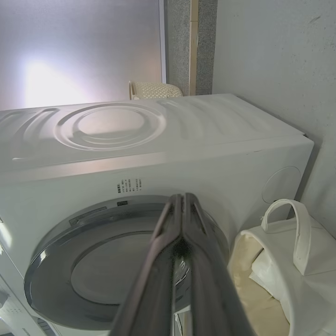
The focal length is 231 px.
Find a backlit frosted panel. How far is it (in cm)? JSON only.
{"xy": [25, 56], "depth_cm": 98.5}
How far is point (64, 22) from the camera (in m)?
0.976
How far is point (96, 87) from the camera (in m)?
1.133
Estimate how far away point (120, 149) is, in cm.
44.6
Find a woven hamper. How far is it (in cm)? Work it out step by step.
Location: (153, 89)
Edge pixels: (129, 90), (181, 90)
Size in pixels = 181 - 129 = 52 px
True size ≈ 22.2 cm
Depth = focal length × true size / size in pixels = 231 × 22.2 / 52 = 98.6 cm
